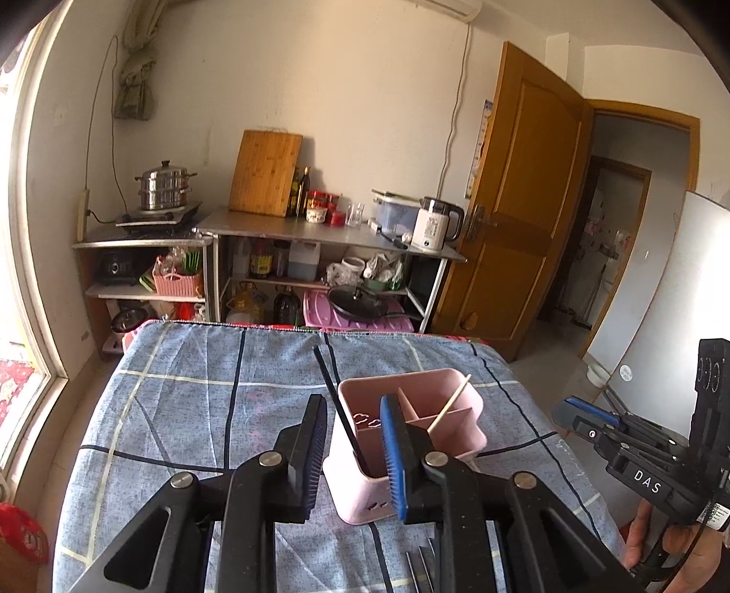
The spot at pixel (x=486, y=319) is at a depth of 170 cm.
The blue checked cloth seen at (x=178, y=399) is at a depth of 35 cm.
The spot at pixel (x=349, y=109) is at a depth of 134 cm.
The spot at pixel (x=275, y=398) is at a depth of 40 cm.
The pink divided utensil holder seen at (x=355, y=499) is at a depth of 24 cm.
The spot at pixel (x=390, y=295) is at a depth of 168 cm.
